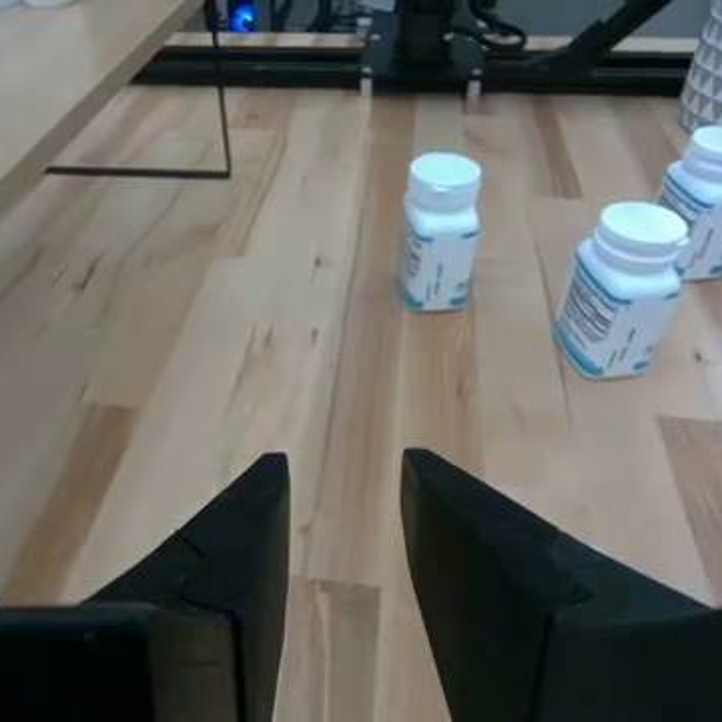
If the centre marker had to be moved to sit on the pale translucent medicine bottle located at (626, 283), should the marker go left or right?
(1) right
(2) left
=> (1) right
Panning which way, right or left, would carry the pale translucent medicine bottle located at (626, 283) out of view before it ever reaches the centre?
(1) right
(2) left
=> (2) left
